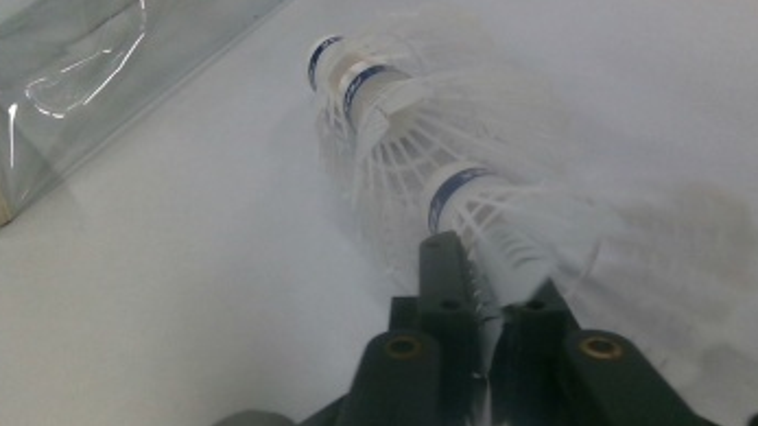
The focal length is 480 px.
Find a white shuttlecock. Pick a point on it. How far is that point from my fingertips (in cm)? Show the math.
Where the fingertips would meet: pixel (466, 277), depth ≈ 11.2 cm
White shuttlecock: pixel (643, 263), depth ≈ 12.8 cm
Ahead = object depth - fingertip depth = 12.8 - 11.2 = 1.6 cm
Right of the fingertips ≈ 4.9 cm
Down from the fingertips ≈ -0.3 cm
Total distance = sqrt(ahead^2 + right^2 + down^2) = sqrt(1.6^2 + 4.9^2 + (-0.3)^2) = 5.2 cm
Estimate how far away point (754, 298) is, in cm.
11.6
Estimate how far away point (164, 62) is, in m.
0.246
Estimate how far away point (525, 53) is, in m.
0.177
